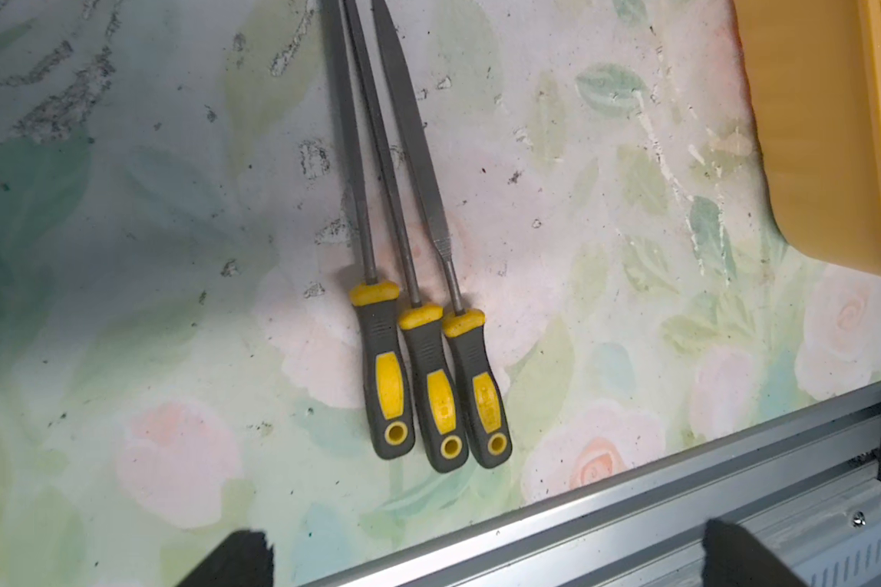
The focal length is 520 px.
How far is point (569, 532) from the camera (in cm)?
23.9
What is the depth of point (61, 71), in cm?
14.0
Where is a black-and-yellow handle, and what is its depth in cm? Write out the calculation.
Position in the image: (482, 406)
Endpoints: (461, 313), (496, 465)
Size in pixels = sqrt((496 - 461)**2 + (465 - 313)**2) = 156 px
Actual size ~ 5.9 cm
Depth = focal length * actual size / size in pixels = 520 * 5.9 / 156 = 19.7 cm
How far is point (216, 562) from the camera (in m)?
0.08
